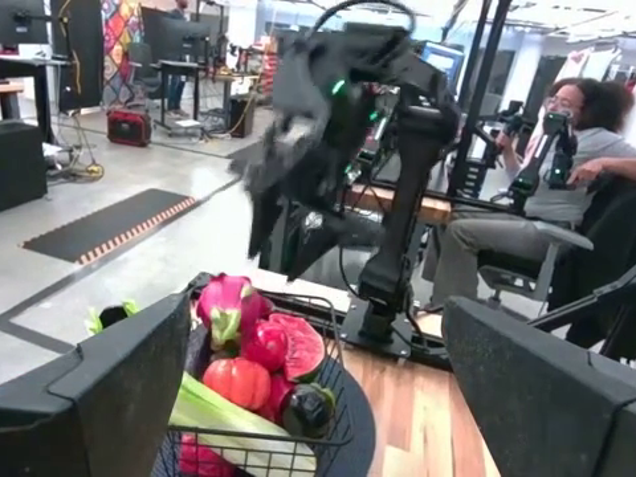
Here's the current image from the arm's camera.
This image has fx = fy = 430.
How far does the camera sit from the pink dragon fruit at pixel 227,308? Give it in m. Just the number. 0.54
Is point 257,445 in front of point 65,239, as seen from the camera? (Y/N) Y
Out of point 252,69 and point 60,296, which is closer in? point 60,296
Estimate the distance from the camera to point 168,276. Give it in m. Just the number. 2.53
